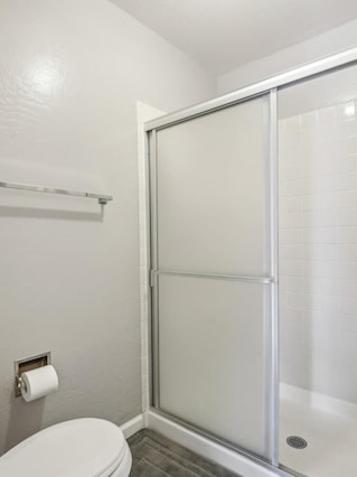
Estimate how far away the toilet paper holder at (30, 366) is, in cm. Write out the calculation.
Endpoints: (50, 352), (14, 391)
Physical size ≈ 23.0 cm
Size in pixels = √((50 - 14)² + (391 - 352)²) = 53 px
Focal length ≈ 310 px
Depth = focal length × physical size / size in pixels = 310 × 23.0 / 53 = 134.5 cm
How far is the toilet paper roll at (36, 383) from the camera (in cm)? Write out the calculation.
Endpoints: (19, 389), (58, 377)
Physical size ≈ 16.4 cm
Size in pixels = √((58 - 19)² + (389 - 377)²) = 41 px
Depth = focal length × physical size / size in pixels = 310 × 16.4 / 41 = 124.0 cm
